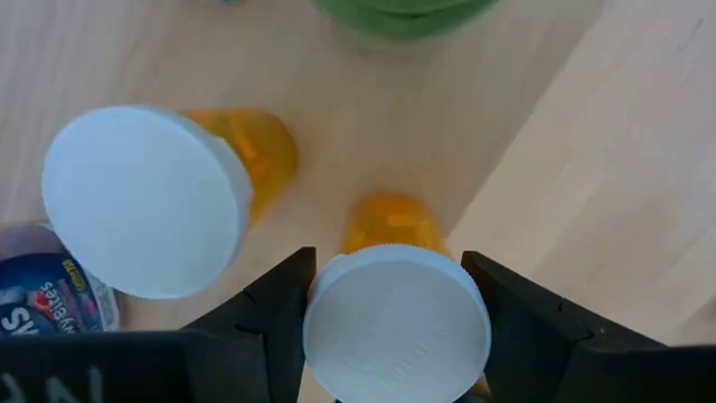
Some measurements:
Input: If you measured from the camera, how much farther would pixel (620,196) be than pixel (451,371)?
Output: ~19.9 cm
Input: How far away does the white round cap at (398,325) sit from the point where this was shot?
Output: ~8.0 cm
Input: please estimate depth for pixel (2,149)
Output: ~15.2 cm
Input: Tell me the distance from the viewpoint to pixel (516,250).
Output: ~30.1 cm
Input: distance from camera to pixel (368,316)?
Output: ~8.0 cm
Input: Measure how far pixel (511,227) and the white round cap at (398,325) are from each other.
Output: ~24.4 cm
